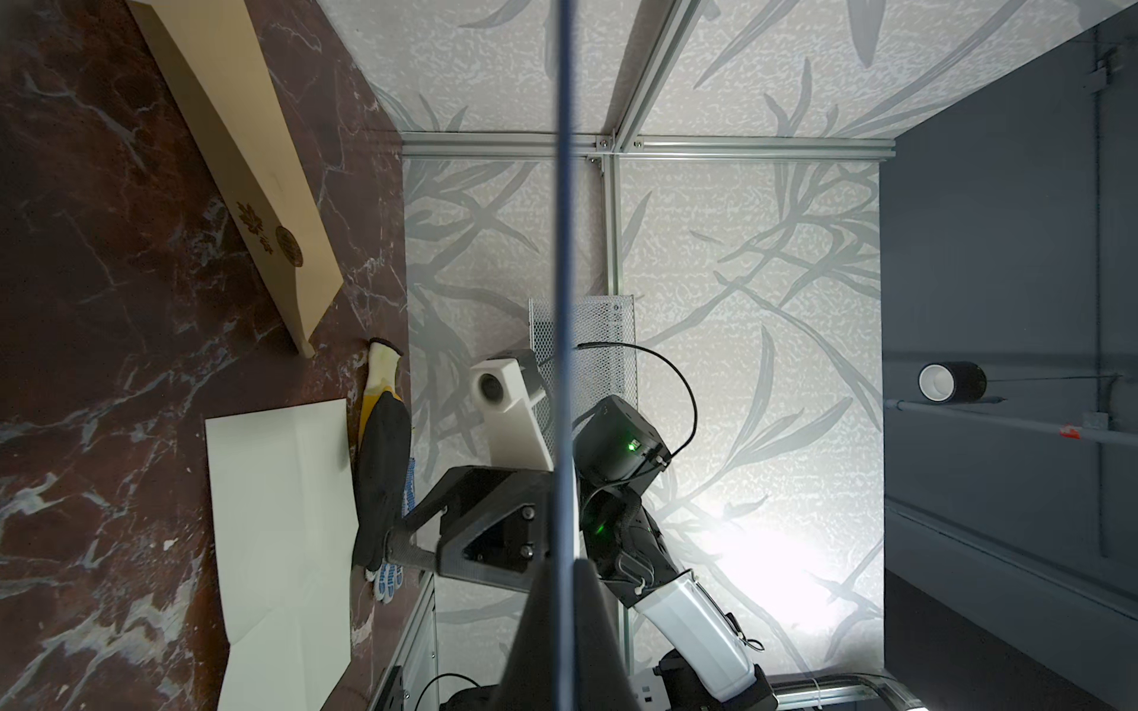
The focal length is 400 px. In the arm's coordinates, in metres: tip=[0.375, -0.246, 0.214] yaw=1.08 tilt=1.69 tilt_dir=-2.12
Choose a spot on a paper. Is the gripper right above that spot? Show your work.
Paper: pixel (278, 452)
Where the gripper would land: left of the image
Error right in the image ≈ -0.199 m, after correcting for the viewing angle (in raw pixels, the point is right of the landing spot)
Error up in the image ≈ 0.123 m
Image right, in the arm's axes = (cos(yaw), sin(yaw)) = (cos(1.08), sin(1.08)) = (0.471, 0.882)
Image up, in the arm's axes = (-sin(yaw), cos(yaw)) = (-0.882, 0.471)
Move = error right · image right + error up · image up = -0.199 · (0.471, 0.882) + 0.123 · (-0.882, 0.471) = (-0.202, -0.118) m
Target = tip + move = (0.375, -0.246) + (-0.202, -0.118) = (0.173, -0.364) m
Distance to move = √((-0.202)² + (-0.118)²) = 0.234 m
Lined up (within 0.02 m)? 0.234 ≥ 0.02, so no
